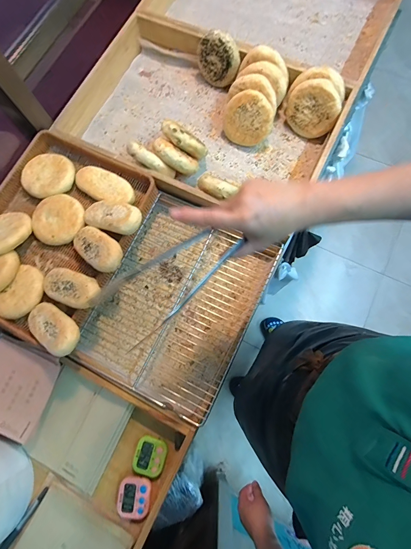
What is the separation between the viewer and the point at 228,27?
845mm

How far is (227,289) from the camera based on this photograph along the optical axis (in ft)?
2.013

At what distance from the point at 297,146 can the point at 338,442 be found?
0.652 meters

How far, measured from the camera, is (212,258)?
2.126 ft

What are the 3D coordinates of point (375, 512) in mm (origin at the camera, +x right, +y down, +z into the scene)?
(119, 166, 201)

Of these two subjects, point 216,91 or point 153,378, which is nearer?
point 153,378

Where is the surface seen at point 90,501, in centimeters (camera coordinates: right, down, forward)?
(-21.6, 42.8, 54.1)

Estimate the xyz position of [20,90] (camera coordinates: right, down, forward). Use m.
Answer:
(-0.370, -0.367, 0.575)

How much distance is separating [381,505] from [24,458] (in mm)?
631

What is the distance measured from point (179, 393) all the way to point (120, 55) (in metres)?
0.873

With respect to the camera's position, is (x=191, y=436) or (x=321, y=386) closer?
(x=321, y=386)

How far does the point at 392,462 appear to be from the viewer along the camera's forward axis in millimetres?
211

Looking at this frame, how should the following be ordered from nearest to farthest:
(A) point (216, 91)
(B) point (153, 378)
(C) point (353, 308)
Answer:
(B) point (153, 378)
(A) point (216, 91)
(C) point (353, 308)

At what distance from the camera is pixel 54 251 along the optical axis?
0.627 m

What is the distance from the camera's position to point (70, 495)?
0.544 m

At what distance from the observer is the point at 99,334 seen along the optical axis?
1.973 ft

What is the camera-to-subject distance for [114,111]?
770 millimetres

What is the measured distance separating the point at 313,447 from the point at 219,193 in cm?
45.6

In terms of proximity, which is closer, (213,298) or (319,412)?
(319,412)

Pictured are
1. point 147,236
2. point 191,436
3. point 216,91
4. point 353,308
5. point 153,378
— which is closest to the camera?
point 191,436

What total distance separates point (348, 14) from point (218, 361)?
1.020 metres

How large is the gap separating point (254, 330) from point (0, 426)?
1034mm

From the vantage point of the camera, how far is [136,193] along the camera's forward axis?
0.649 meters
